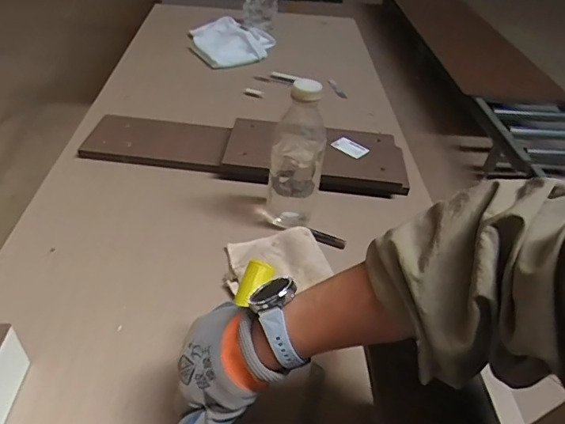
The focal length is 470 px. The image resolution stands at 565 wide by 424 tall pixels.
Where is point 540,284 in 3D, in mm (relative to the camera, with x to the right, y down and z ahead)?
(142, 40, 257)

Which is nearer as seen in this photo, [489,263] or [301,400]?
[489,263]

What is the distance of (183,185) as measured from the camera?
31.23 inches

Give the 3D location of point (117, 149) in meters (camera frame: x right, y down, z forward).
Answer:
(-0.295, -0.111, 0.839)

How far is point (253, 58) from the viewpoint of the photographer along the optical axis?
119.6 cm

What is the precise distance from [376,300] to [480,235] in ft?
0.298

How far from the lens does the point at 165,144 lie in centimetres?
88.0

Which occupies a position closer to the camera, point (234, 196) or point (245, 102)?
point (234, 196)

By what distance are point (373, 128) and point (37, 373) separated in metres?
0.770

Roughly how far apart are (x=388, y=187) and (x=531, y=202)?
0.515 m

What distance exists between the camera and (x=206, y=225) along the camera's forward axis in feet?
2.394

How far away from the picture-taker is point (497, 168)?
2618mm

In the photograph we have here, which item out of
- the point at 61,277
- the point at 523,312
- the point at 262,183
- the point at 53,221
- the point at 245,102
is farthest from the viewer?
the point at 245,102

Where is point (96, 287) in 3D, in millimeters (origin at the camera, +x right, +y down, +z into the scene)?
(-242, 99, 612)

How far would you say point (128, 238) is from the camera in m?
0.690

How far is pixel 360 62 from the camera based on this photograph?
1.326 metres

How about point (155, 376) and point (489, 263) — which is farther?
point (155, 376)

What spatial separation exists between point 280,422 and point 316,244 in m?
0.264

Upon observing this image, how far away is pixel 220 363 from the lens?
400mm

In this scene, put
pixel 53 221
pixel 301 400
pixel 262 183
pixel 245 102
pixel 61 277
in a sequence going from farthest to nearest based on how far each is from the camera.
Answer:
pixel 245 102
pixel 262 183
pixel 53 221
pixel 61 277
pixel 301 400

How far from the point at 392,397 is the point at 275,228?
374 millimetres

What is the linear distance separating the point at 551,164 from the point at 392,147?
195.9 centimetres

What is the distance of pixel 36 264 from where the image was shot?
630 millimetres
